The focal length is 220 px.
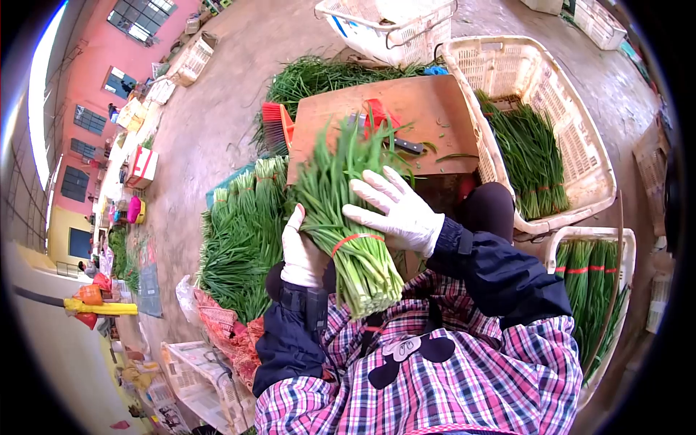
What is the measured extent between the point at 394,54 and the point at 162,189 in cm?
242.8

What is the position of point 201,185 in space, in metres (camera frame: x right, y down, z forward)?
(-1.048, -0.140, 1.410)

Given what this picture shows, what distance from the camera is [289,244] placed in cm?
36.1

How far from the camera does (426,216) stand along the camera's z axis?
322 millimetres

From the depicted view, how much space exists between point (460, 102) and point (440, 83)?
3.83 inches

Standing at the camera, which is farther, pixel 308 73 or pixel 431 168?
pixel 308 73

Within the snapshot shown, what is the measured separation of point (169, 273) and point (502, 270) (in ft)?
6.955

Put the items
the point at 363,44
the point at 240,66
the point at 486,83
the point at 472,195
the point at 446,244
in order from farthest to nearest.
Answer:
1. the point at 240,66
2. the point at 363,44
3. the point at 486,83
4. the point at 472,195
5. the point at 446,244

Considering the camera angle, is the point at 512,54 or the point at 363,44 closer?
the point at 512,54

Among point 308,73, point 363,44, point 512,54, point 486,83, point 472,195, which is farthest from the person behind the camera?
point 308,73

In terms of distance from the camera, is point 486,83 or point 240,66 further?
point 240,66

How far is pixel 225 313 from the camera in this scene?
2.567ft

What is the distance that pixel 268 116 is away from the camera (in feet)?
3.427

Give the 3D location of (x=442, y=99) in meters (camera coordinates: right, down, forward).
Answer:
(0.310, -0.327, 0.586)

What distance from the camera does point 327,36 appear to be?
1297mm

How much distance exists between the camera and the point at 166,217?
5.241 ft

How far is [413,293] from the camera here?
0.497 metres

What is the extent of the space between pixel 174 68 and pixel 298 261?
319.7 cm

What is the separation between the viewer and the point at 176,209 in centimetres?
155.0

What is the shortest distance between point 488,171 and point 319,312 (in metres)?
0.622

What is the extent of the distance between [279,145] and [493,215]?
0.995m

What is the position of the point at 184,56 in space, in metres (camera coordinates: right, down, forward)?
(-1.962, -1.846, 1.773)

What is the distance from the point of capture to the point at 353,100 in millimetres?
713
